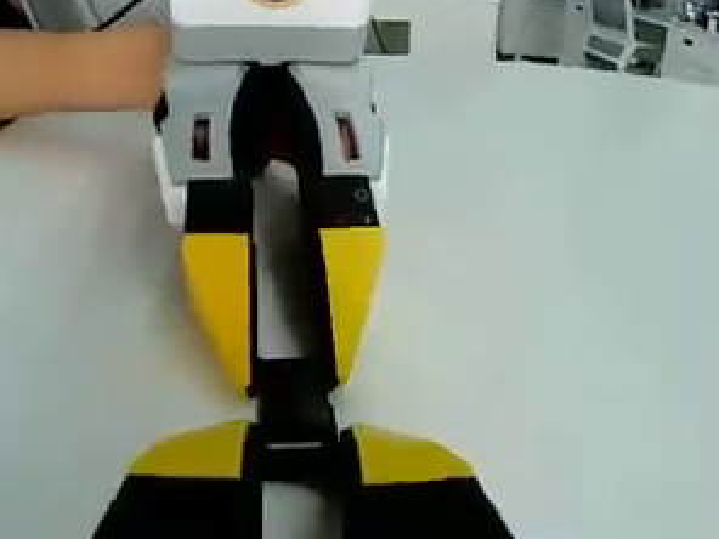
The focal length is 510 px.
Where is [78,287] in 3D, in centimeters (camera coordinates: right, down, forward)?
(-10.9, 1.0, 18.0)

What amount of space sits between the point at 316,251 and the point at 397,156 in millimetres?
172

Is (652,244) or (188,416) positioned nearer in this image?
(188,416)

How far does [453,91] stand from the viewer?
0.474 m

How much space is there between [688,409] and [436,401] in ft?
0.305

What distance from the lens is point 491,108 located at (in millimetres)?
431

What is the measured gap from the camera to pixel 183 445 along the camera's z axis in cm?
9.6

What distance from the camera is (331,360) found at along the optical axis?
0.151 meters

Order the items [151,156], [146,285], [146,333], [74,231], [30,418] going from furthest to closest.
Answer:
[151,156], [74,231], [146,285], [146,333], [30,418]

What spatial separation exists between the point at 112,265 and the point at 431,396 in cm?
13.6

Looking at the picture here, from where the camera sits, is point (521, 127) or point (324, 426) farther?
point (521, 127)

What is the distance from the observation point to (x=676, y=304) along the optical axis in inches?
7.88

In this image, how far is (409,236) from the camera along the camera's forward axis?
9.23 inches

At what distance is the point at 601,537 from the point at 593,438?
0.036 m

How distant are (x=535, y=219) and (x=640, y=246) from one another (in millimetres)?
60

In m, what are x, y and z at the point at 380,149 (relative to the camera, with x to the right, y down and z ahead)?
(0.008, -0.044, 0.184)

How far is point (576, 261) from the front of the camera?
8.95 inches

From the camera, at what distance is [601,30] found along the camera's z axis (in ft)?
9.462

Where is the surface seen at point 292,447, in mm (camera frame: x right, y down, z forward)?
(-16, 46, 124)

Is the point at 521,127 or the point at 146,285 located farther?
the point at 521,127

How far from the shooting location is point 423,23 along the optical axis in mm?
1920

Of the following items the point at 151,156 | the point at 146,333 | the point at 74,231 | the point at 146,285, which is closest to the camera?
the point at 146,333

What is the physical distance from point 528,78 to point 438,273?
43.8 cm
